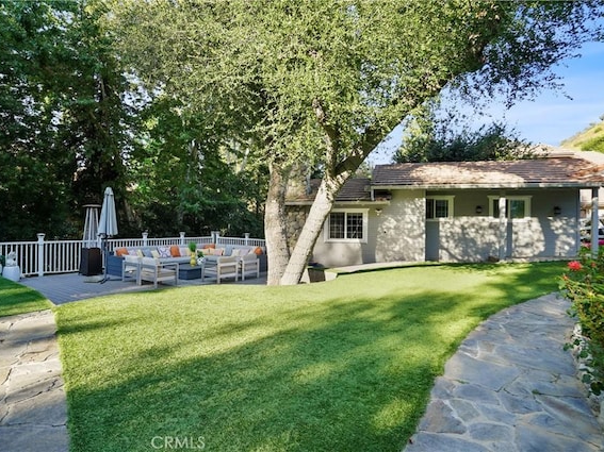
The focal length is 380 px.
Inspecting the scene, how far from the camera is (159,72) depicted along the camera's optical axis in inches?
414

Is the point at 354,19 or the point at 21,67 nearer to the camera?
the point at 354,19

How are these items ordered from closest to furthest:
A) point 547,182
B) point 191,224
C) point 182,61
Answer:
point 182,61
point 547,182
point 191,224

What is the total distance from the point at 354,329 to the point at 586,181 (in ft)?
36.3

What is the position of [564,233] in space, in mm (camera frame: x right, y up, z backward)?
(9174, -261, -13733)

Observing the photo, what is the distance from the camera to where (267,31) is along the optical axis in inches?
298

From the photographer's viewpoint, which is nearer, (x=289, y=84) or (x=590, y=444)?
(x=590, y=444)

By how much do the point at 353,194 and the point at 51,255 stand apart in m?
10.7

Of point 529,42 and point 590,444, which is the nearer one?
point 590,444

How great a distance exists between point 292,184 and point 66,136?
954cm

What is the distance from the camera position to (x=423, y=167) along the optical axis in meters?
15.5

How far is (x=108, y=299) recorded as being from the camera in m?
7.01

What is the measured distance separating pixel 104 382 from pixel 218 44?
8210 mm

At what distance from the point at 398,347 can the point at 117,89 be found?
1608 centimetres

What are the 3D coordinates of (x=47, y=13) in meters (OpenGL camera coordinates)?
(-9.56, 7.99, -14.12)

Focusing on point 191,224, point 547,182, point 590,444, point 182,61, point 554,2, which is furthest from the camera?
point 191,224

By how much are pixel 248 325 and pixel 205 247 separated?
9.67 meters

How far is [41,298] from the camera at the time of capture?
274 inches

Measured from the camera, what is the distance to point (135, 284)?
10.2m

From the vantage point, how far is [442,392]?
136 inches

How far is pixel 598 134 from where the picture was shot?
41961mm

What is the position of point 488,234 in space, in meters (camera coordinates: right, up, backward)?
(6.73, -0.31, -14.09)

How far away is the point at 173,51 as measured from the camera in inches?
389
